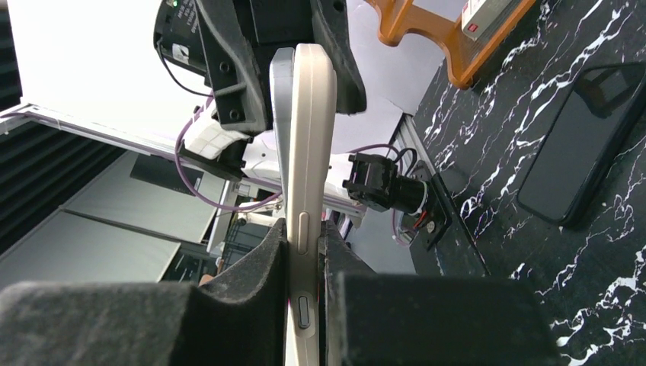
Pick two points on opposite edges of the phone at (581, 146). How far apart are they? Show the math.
True size ≈ 14.9 cm
Edges: (544, 218), (625, 64)
Size in pixels = √((625 − 544)² + (218 − 64)²) = 174 px
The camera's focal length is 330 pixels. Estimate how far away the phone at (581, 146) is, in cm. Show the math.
Depth = focal length × true size ÷ size in pixels = 330 × 14.9 ÷ 174 = 28.3 cm
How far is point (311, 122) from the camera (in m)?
0.10
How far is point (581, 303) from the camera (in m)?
0.27
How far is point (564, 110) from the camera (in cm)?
33.2
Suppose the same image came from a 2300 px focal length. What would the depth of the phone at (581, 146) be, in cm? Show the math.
Depth = focal length × true size ÷ size in pixels = 2300 × 14.9 ÷ 174 = 197.0 cm
